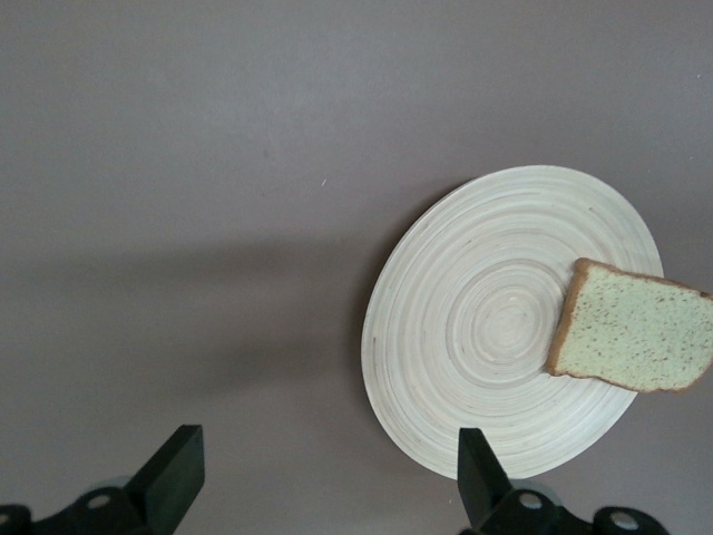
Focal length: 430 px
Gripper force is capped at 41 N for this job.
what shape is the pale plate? It's round, with ring patterns on it.
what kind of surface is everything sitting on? plain grey flat surface
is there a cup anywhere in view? No, there's no cup in view.
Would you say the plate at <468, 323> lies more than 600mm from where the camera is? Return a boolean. false
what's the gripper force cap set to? The gripper force cap is 41 N.
